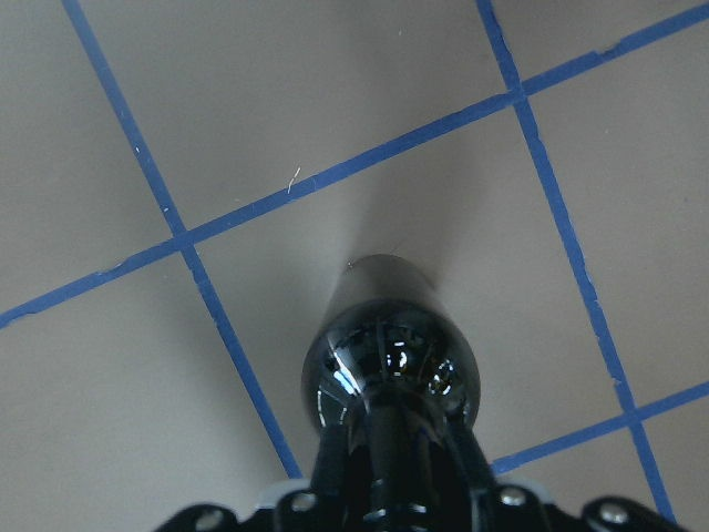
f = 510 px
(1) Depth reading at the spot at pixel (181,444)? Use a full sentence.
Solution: The estimated depth of the spot at pixel (181,444) from the camera is 0.377 m.
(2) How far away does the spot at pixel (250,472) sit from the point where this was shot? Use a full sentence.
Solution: The camera sees the spot at pixel (250,472) at a depth of 0.379 m.
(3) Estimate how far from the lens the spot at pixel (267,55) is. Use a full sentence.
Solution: The camera sees the spot at pixel (267,55) at a depth of 0.328 m.
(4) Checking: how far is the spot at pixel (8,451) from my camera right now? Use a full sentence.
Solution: The distance between the lens and the spot at pixel (8,451) is 0.383 m.
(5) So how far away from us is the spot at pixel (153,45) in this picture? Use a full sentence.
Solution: The depth of the spot at pixel (153,45) is 0.329 m.
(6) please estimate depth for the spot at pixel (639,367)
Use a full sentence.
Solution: Measured from the camera, the spot at pixel (639,367) is 0.355 m away.
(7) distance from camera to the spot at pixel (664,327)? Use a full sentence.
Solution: The distance between the camera and the spot at pixel (664,327) comes out to 0.349 m.
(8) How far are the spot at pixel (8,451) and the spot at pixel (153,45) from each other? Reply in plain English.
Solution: Straight-line distance, the spot at pixel (8,451) to the spot at pixel (153,45): 0.316 m.
